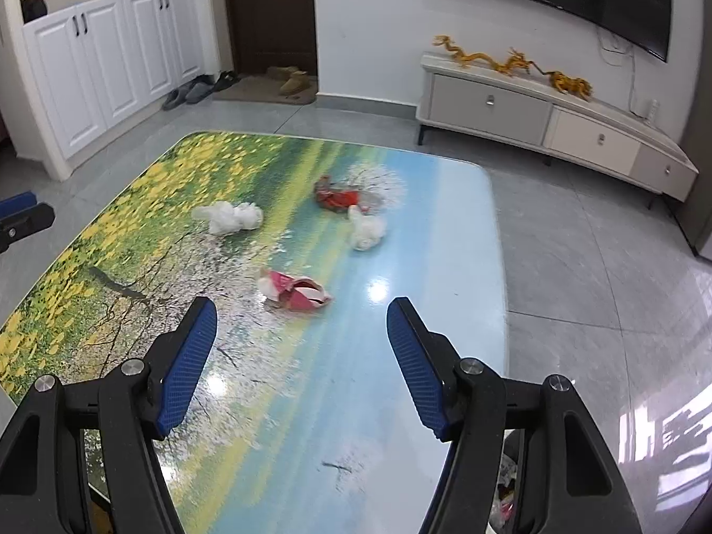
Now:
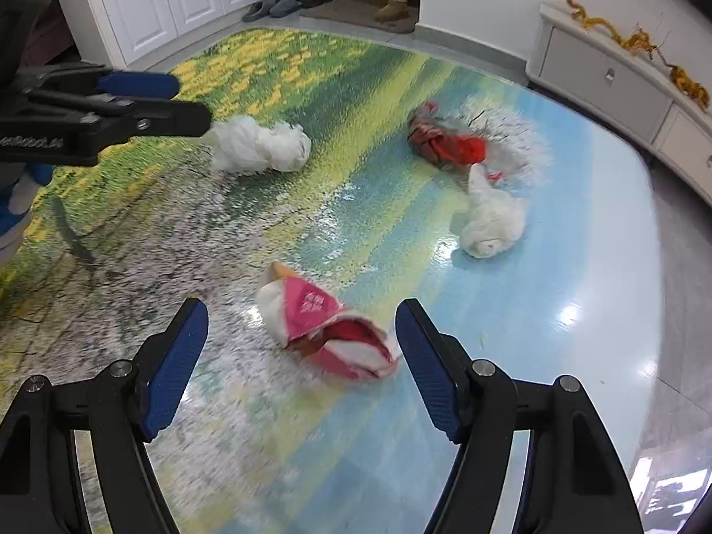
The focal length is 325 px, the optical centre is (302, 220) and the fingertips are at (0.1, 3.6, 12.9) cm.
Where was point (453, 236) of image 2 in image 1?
[347, 243]
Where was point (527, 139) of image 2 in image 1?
[390, 182]
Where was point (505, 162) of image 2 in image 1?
[371, 200]
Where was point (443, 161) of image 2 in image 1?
[336, 208]
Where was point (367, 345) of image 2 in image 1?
[315, 289]
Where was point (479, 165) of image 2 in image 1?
[354, 206]
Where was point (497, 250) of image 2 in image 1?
[370, 244]
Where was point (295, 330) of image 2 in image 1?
[280, 289]
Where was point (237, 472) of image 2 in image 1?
[269, 371]
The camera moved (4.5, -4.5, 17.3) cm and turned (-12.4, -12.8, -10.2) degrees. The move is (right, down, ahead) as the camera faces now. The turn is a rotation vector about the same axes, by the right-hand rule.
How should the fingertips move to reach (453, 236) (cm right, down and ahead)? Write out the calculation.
Same point in image 1: (347, 243)
Lens distortion: small
Corrected for the turn = (347, 243) rotated by (12.4, 12.8, 10.2) degrees = (426, 187)
Shift in y = 187 − 236 = -49 px
Pixels from centre = 187 − 220 = -33 px
Depth = (focal length × move down − pixels from centre × move ahead) / shift = (325 × (-4.5) − (-33) × 17.3) / (-49) = (-1462.5 − (-570.9)) / (-49) = -891.6 / (-49) = 18.2 cm
Right of the camera ≈ 9.3 cm
Down from the camera ≈ 0.9 cm
From the fingertips = (right, down, depth) − fingertips = (9.3, 0.9, 18.2) − (0.1, 3.6, 12.9) = (9.2, -2.7, 5.3) cm
Between the fingers? no
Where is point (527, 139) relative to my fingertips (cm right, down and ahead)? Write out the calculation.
Same point in image 1: (390, 182)
Lens distortion: too large to triangulate
Depth by eye ≈ 22.6 cm
Right of the camera ≈ 19.6 cm
Down from the camera ≈ -7.1 cm
From the fingertips = (right, down, depth) − fingertips = (19.6, -7.1, 22.6) − (0.1, 3.6, 12.9) = (19.5, -10.7, 9.7) cm
Between the fingers? no
